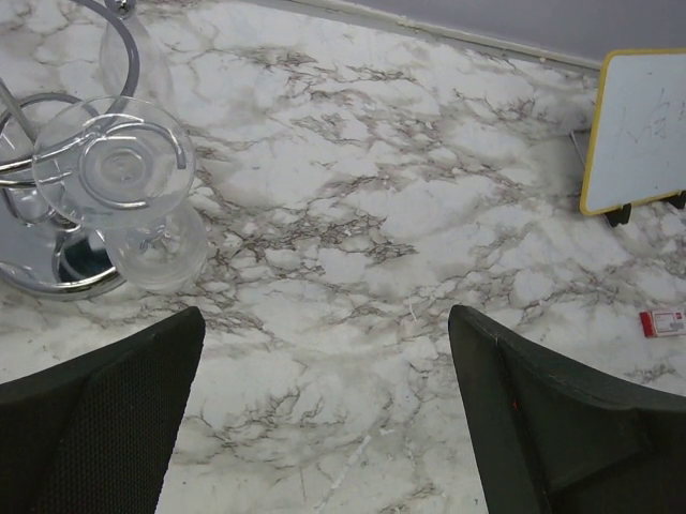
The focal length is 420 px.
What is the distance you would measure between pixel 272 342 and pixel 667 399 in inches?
15.28

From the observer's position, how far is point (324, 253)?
0.472 m

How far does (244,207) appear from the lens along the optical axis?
0.456 m

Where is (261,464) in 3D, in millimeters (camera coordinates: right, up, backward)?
(-82, -192, -397)

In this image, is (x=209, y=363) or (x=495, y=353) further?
(x=209, y=363)

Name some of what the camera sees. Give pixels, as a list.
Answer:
- wine glass rack (28, 267)

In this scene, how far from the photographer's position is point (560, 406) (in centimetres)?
7.5

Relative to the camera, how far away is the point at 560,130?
2.147ft

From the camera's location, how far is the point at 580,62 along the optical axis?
2.356ft

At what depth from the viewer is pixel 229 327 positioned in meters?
0.419

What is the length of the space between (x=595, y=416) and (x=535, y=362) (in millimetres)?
27

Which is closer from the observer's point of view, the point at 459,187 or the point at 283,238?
the point at 283,238

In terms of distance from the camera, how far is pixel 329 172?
19.74 inches

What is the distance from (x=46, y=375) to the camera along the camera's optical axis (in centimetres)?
8.6

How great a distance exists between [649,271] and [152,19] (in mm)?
764

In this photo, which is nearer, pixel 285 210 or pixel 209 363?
pixel 209 363

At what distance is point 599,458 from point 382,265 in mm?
430

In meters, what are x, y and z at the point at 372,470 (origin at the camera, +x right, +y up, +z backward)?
(0.026, -0.213, -0.429)
